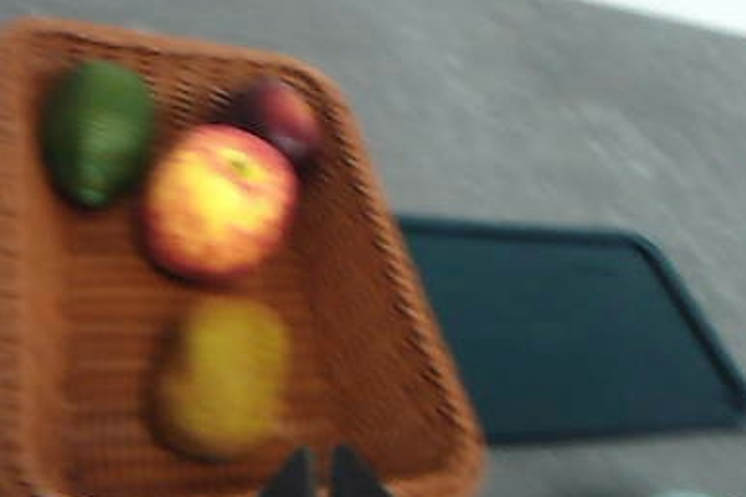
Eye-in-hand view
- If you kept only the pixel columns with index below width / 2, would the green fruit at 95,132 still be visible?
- yes
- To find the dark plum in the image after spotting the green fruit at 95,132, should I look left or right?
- right
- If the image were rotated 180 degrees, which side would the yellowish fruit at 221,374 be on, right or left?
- right
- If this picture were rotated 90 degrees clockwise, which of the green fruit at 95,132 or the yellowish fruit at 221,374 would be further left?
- the yellowish fruit
